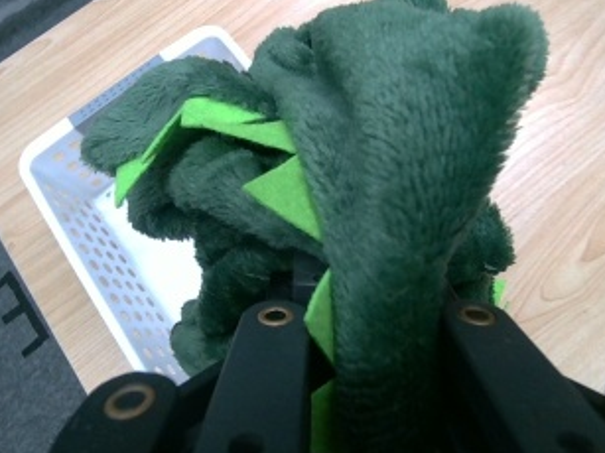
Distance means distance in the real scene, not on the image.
- Distance (the spot at pixel (568, 8), the spot at pixel (491, 355)): 42.0 cm.
- the spot at pixel (369, 274) vs the spot at pixel (22, 125) nearer: The spot at pixel (369, 274).
- sensor-to-spot at pixel (6, 46) distance: 114.7 cm.
- measured depth of the spot at pixel (491, 355): 6.4 cm.
- depth order the spot at pixel (32, 174) vs the spot at pixel (568, 8) - farther: The spot at pixel (568, 8).
- range to the spot at pixel (570, 105): 34.3 cm.
- Euclidean distance the spot at pixel (32, 174) to the spot at pixel (22, 125): 13.5 cm.
- the spot at pixel (570, 105) ↔ the spot at pixel (6, 46) distance: 134.8 cm.
